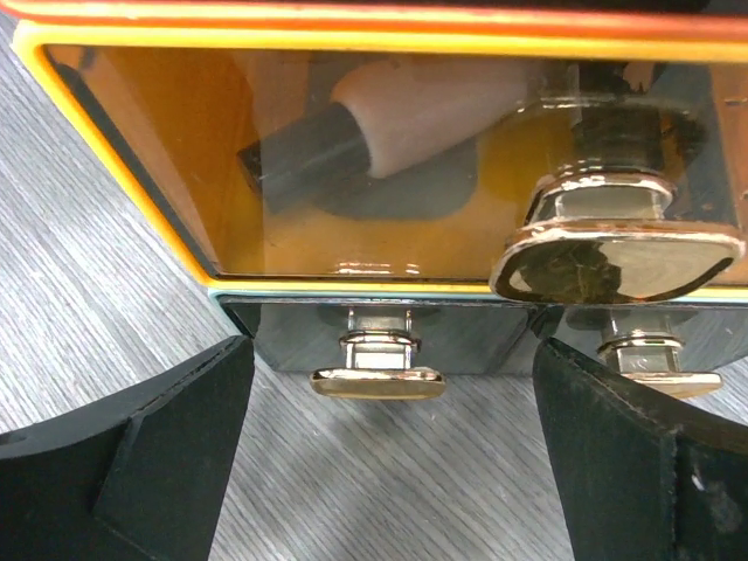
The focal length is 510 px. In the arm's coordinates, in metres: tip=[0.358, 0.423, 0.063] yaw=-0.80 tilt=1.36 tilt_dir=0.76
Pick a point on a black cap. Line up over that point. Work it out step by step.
Black cap: pixel (311, 154)
Where the gripper would land: (389, 348)
Gap right in the picture ≈ -0.013 m
Gap up in the picture ≈ 0.001 m
Picture right, in the arm's axes = (cos(yaw), sin(yaw)) = (cos(-0.80), sin(-0.80)) = (0.697, -0.717)
Picture up, in the arm's axes = (-sin(yaw), cos(yaw)) = (0.717, 0.697)
Move = gap right · picture right + gap up · picture up = -0.013 · (0.697, -0.717) + 0.001 · (0.717, 0.697) = (-0.008, 0.010) m
Target = tip + move = (0.358, 0.423) + (-0.008, 0.010) = (0.350, 0.433) m
Length of the move = √((-0.008)² + 0.010²) = 0.013 m
Lined up before the move (within 0.02 m)? 0.013 < 0.02, so yes
